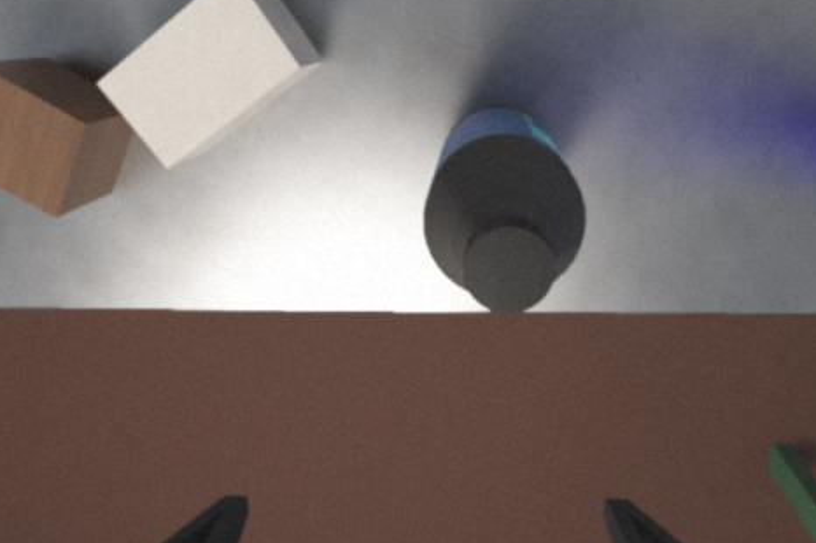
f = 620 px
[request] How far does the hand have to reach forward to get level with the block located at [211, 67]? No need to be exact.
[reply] 22 cm
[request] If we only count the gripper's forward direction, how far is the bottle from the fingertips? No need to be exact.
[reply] 12 cm
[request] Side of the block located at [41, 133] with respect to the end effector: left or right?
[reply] left
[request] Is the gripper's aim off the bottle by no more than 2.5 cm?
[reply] no
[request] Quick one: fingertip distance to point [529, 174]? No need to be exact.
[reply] 14 cm
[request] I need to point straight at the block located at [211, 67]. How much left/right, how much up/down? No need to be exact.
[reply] left: 11 cm and up: 8 cm
